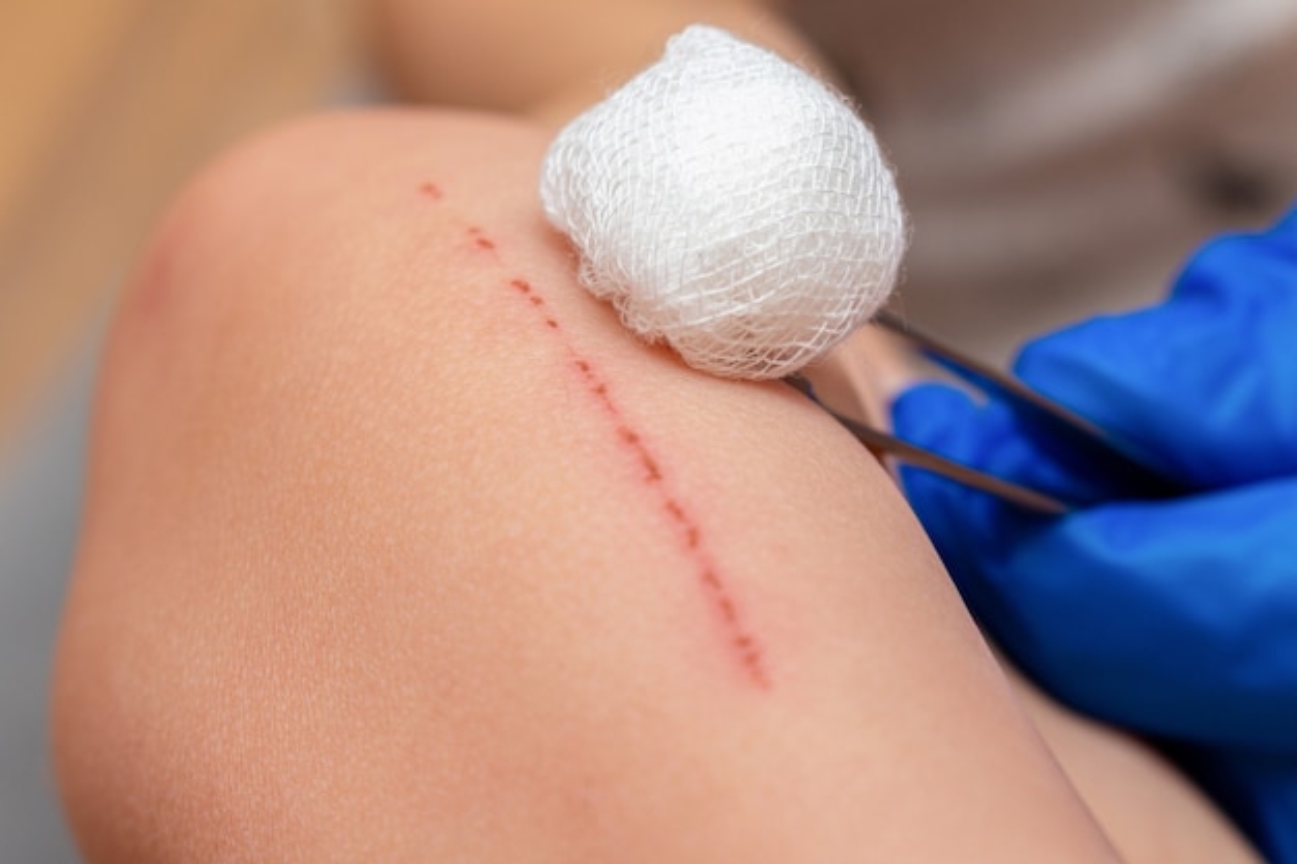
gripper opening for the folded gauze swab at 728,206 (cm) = 3.3
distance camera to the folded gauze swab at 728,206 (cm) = 16.4
